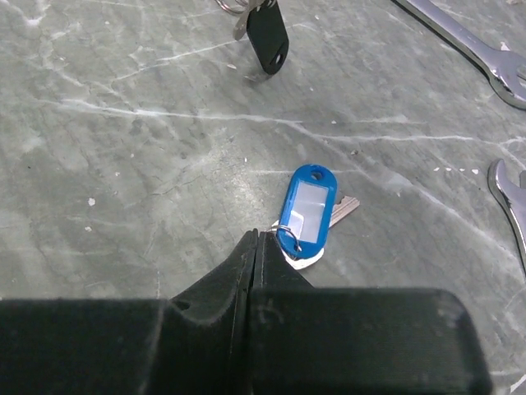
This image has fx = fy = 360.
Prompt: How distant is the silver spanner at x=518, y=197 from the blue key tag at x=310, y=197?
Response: About 13.5 cm, straight-line.

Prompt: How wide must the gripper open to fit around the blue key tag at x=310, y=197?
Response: Something like 2.2 cm.

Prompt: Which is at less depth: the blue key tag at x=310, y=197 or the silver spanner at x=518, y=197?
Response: It looks like the blue key tag is nearer.

